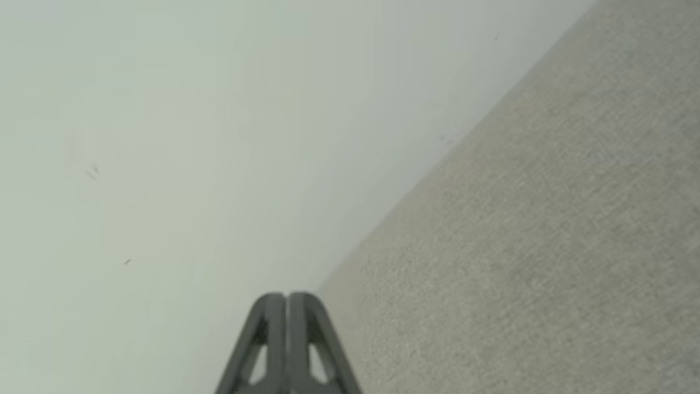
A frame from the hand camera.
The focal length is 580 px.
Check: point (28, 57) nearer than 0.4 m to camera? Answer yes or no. No.
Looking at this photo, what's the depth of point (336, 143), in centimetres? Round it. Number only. 65
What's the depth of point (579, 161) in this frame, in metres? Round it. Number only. 0.31
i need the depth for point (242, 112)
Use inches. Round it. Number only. 25
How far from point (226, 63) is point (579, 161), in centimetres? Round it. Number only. 41
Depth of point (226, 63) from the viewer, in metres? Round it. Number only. 0.61
